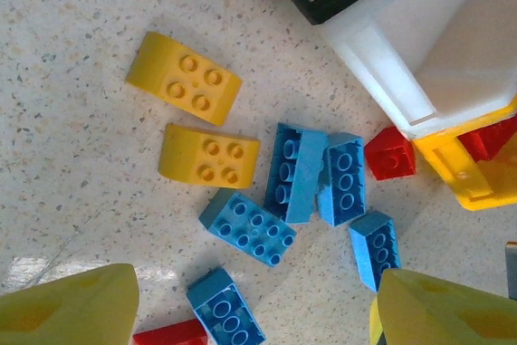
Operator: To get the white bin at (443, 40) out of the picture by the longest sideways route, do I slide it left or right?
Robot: Left
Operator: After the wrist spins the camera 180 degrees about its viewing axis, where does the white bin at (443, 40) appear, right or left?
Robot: Left
